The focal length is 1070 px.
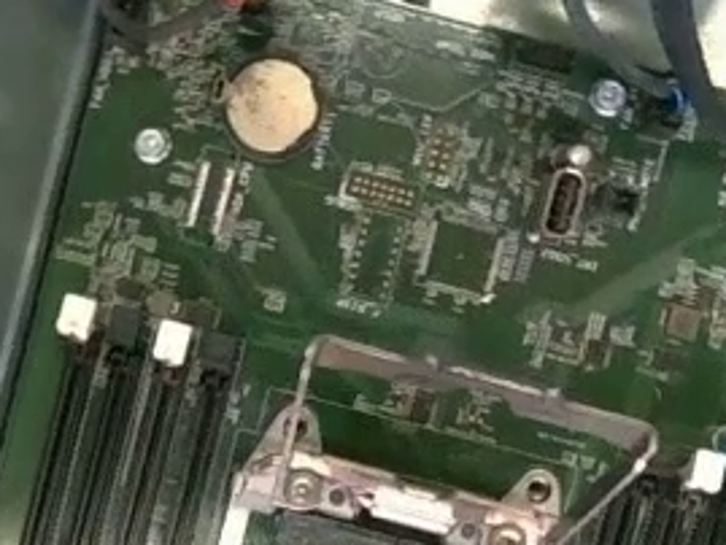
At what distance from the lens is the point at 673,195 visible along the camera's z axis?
0.241 m

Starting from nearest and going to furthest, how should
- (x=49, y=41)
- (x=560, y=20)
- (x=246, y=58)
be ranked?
(x=49, y=41), (x=246, y=58), (x=560, y=20)

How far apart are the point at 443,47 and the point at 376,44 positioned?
15 mm

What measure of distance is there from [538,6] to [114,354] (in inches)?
4.97

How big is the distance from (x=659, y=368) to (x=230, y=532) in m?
0.102

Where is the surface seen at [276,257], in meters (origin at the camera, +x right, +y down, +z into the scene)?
(-0.019, -0.003, 0.237)

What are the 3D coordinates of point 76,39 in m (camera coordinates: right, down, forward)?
(-0.060, -0.049, 0.226)

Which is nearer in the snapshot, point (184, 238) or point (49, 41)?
point (49, 41)

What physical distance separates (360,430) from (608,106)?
0.295 ft

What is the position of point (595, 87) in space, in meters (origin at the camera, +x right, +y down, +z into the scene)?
(0.051, -0.040, 0.240)

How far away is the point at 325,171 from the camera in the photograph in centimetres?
23.9

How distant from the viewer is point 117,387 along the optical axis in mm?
231

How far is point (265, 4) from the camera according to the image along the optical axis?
8.90 inches

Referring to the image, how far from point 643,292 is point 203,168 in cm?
10.1

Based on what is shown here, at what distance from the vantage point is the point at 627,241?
24.0cm

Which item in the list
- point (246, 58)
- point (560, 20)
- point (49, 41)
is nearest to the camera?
point (49, 41)

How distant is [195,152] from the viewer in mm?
238

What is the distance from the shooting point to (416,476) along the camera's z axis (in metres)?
0.236

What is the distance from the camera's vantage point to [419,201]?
0.784ft

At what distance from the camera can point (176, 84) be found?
0.238m

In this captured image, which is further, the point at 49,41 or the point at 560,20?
the point at 560,20

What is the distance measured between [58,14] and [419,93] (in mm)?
78
